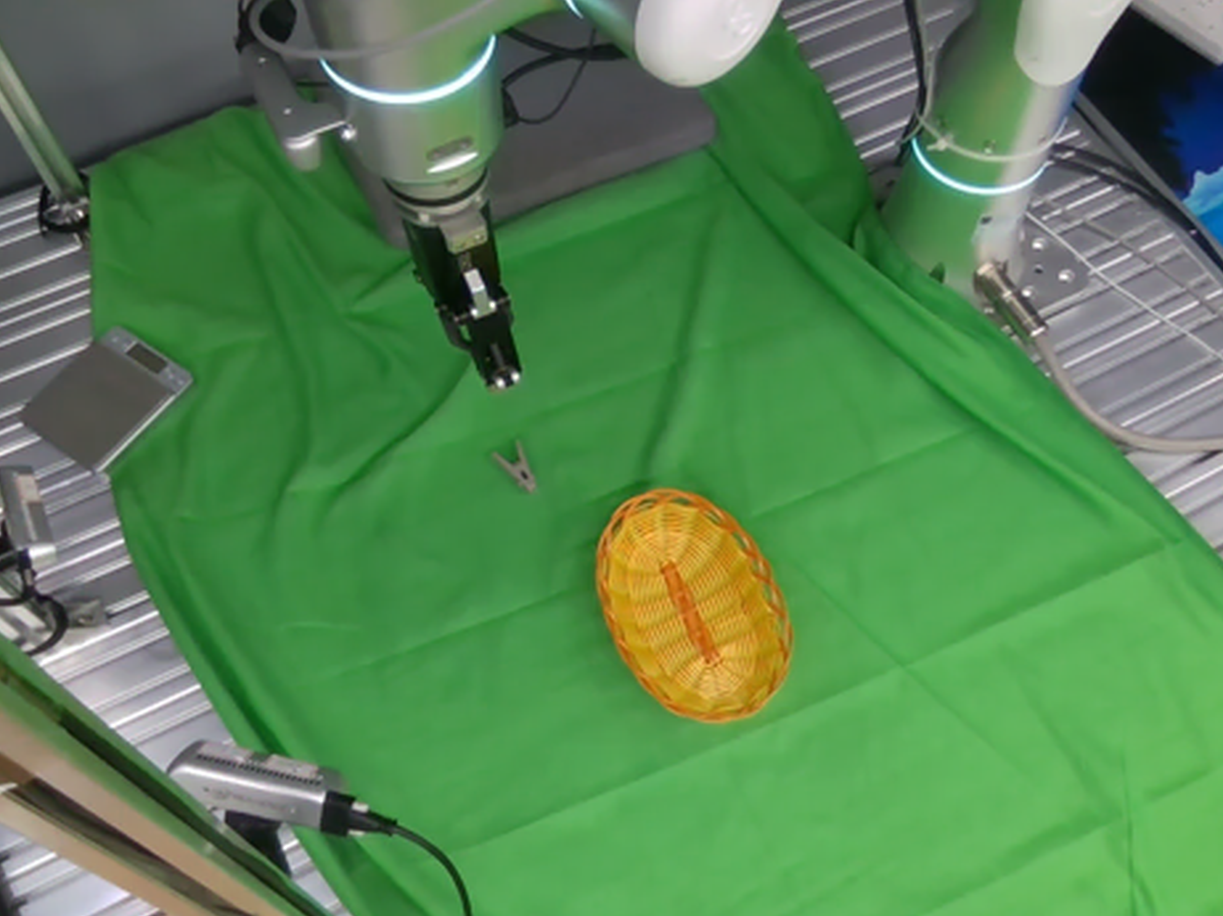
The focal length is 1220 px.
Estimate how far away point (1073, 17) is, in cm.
90.2
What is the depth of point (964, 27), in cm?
97.6
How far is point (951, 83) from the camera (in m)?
1.009
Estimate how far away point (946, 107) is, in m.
1.027
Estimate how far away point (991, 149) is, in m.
1.036
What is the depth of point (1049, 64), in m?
0.950
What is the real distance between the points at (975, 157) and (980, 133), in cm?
2.8
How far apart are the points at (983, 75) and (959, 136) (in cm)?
6.8
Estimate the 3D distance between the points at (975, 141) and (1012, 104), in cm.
5.1
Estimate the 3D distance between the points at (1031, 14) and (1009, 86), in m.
0.084
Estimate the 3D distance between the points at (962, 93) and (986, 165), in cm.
7.4
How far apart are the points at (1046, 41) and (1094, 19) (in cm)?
4.1
